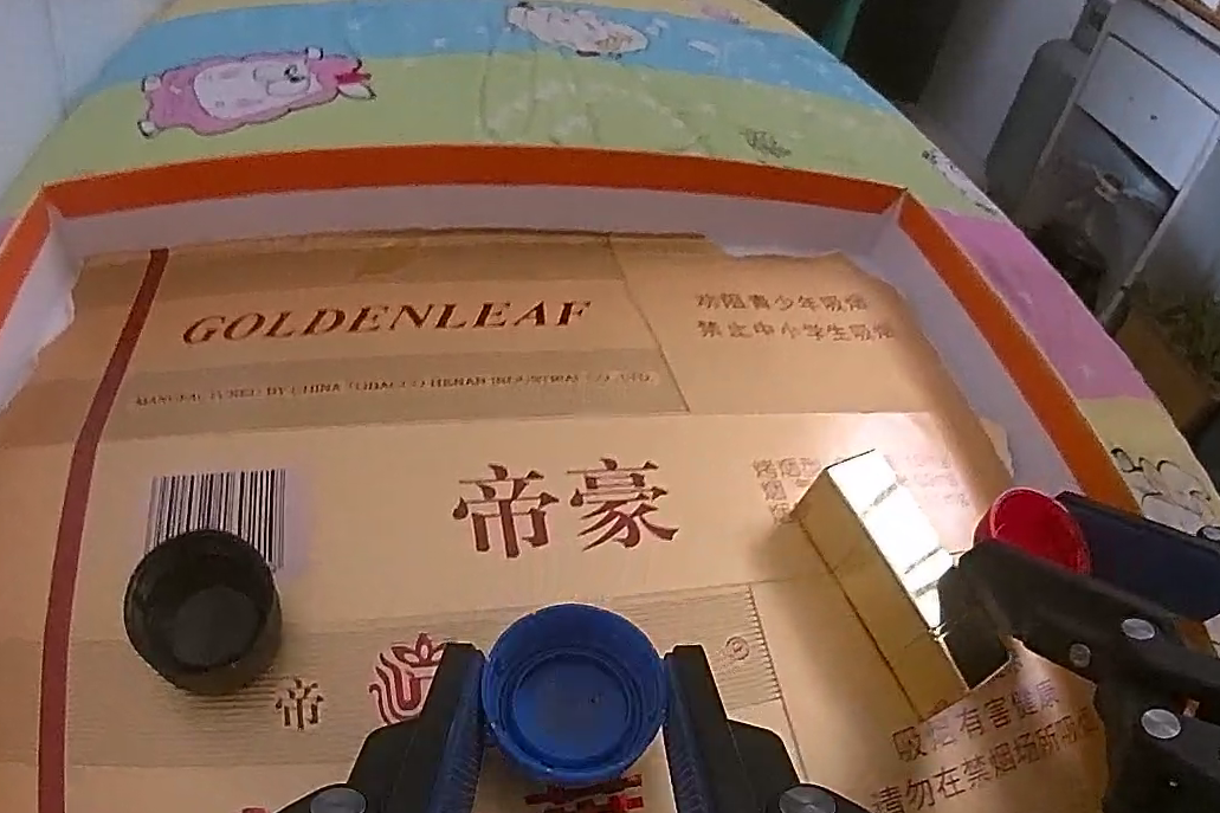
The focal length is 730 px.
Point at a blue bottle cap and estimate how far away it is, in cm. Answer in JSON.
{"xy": [573, 694], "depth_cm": 12.4}
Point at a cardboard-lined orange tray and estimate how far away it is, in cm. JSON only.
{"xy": [476, 171], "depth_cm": 20.9}
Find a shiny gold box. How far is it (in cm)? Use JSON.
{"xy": [884, 573], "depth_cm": 14.7}
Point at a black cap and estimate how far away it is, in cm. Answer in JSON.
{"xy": [204, 611], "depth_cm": 12.4}
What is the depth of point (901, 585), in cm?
14.5
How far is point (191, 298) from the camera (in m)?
0.188
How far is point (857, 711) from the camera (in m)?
0.145
